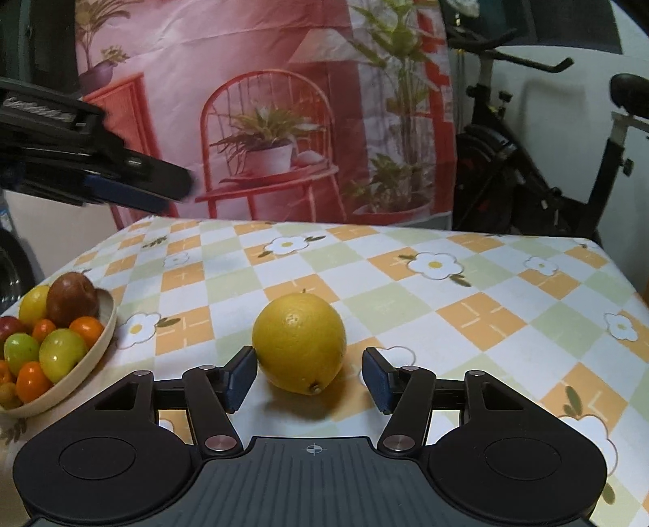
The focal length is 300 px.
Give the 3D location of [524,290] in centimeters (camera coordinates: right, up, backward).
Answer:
(19.2, -0.7, -22.3)

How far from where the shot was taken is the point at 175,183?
0.127 m

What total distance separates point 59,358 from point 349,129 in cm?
95.7

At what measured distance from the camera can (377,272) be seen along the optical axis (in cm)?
28.7

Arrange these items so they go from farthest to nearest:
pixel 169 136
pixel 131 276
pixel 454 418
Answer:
pixel 169 136 > pixel 131 276 > pixel 454 418

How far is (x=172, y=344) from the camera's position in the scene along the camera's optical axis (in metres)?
0.233

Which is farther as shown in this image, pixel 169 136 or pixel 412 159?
pixel 412 159

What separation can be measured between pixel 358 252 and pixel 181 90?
0.742 meters

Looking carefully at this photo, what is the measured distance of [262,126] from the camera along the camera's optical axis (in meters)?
0.801

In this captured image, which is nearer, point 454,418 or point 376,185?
point 454,418

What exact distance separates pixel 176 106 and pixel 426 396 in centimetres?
91.2

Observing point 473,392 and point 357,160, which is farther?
point 357,160

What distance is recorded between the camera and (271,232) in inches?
16.54

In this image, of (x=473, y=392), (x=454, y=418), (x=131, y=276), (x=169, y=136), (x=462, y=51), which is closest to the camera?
(x=473, y=392)

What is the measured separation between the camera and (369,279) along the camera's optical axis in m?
0.279

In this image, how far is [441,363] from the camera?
178 mm

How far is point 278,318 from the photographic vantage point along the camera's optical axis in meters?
0.143

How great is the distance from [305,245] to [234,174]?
604mm

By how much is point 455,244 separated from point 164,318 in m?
0.322

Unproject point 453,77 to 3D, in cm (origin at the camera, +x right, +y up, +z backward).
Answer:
(56.0, 81.0, -88.6)

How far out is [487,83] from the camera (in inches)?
31.52

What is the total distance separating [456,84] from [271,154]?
815mm

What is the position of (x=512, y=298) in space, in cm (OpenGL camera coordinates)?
(17.3, -1.3, -21.8)
